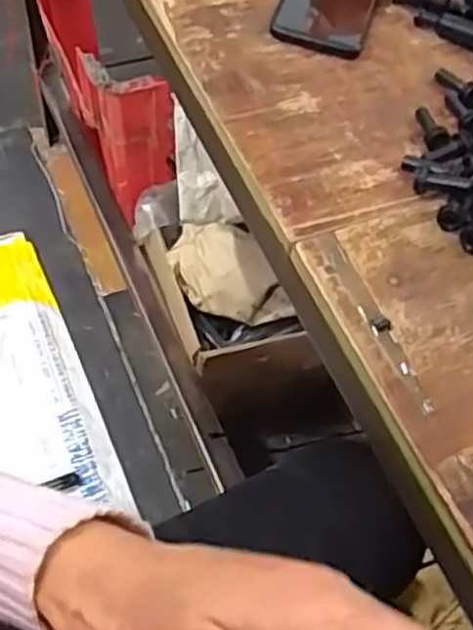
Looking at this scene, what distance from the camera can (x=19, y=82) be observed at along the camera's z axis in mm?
1453

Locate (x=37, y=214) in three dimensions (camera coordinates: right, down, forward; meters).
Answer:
(-0.363, -0.186, 1.360)

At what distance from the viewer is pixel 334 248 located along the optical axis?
0.473 meters

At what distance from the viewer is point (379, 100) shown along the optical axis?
0.545 metres

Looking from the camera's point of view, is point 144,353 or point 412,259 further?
point 144,353

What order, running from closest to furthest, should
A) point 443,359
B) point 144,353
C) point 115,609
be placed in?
1. point 115,609
2. point 443,359
3. point 144,353

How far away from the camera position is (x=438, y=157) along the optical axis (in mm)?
510

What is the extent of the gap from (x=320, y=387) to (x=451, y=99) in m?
0.607

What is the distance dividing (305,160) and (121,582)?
1.133ft

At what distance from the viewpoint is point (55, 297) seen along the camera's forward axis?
1.278m

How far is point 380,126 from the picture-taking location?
53.2 cm

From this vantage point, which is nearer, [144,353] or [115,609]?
[115,609]

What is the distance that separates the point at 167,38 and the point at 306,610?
0.466 metres

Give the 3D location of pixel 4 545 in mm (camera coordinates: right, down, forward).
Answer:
(-78, 78, 255)

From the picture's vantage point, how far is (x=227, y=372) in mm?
1049

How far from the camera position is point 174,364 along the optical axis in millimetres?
1091

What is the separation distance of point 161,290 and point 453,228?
66.0cm

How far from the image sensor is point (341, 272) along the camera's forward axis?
466 millimetres

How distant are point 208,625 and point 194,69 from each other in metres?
0.439

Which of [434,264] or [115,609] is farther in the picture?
[434,264]

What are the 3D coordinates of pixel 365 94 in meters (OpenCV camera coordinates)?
(0.097, -0.167, 0.549)

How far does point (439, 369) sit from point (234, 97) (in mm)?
248

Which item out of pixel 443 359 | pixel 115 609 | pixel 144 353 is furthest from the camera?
pixel 144 353
